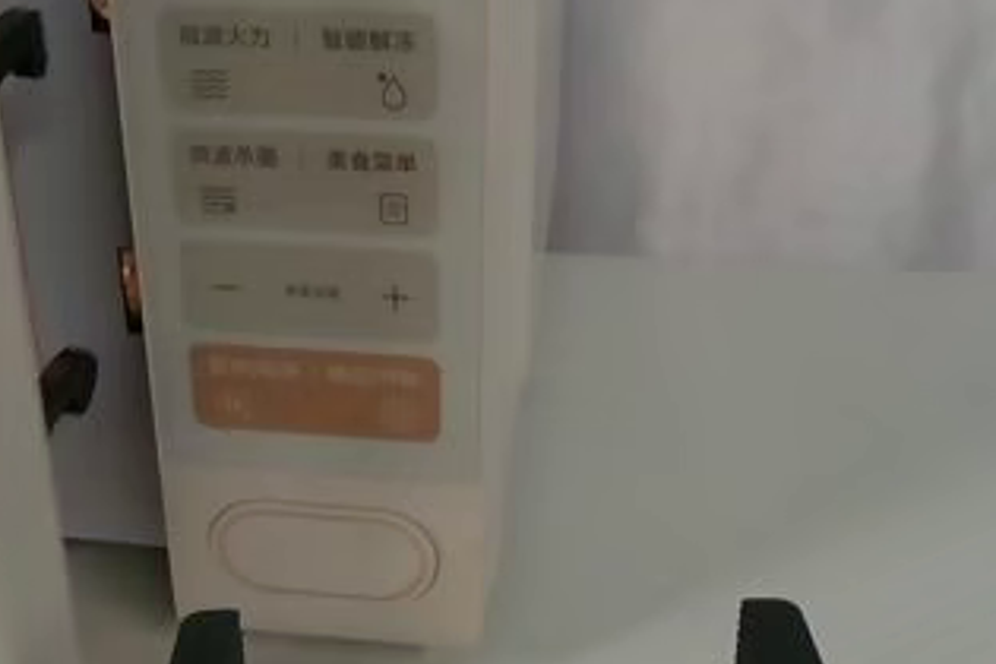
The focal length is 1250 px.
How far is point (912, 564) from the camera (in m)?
0.371
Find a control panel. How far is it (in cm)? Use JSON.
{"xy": [327, 93], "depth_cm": 25.8}
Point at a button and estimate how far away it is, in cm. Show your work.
Pixel: (327, 551)
Edge pixels: (208, 541), (438, 562)
Size in the image = √((438 − 208)² + (562 − 541)²) = 231 px
Physical size ≈ 5.8 cm
Depth = focal length × physical size / size in the image = 1250 × 5.8 / 231 = 31.4 cm
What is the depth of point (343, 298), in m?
0.277
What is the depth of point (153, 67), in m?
0.261
